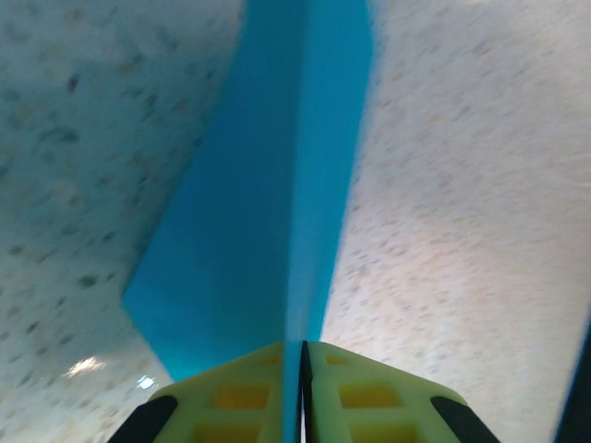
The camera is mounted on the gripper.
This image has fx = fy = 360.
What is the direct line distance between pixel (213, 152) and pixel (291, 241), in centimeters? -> 4.3 cm
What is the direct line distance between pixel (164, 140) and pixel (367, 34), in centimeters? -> 8.7 cm
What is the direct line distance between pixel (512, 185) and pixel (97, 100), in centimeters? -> 24.1 cm
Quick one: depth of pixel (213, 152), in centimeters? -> 10.7 cm
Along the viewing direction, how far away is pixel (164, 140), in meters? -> 0.098 m
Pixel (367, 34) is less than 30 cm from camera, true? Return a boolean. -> True
